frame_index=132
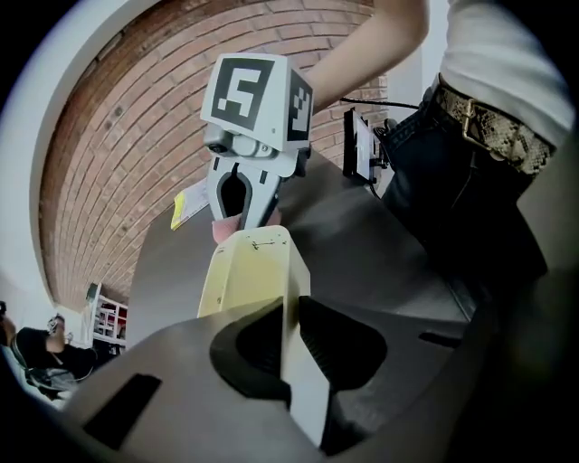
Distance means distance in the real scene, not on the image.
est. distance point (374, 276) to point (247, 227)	175mm
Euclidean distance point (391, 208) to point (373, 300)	162mm
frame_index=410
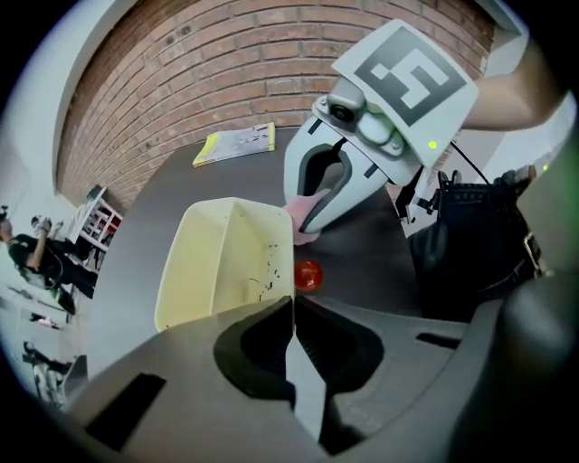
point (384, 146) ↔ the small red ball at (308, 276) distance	131mm
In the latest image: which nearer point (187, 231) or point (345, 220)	Point (187, 231)
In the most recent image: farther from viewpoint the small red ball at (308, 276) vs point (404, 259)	Point (404, 259)
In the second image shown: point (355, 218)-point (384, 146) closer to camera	Point (384, 146)
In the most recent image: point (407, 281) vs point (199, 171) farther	Point (199, 171)
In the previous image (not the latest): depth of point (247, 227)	155mm
